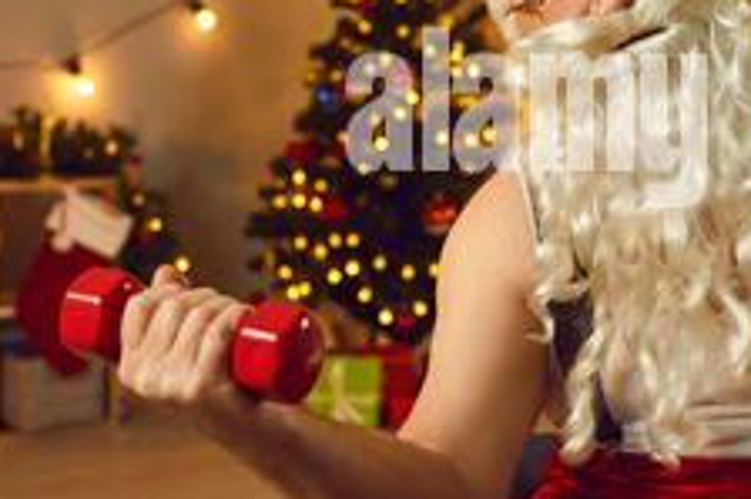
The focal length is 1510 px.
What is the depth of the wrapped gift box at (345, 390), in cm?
472.7
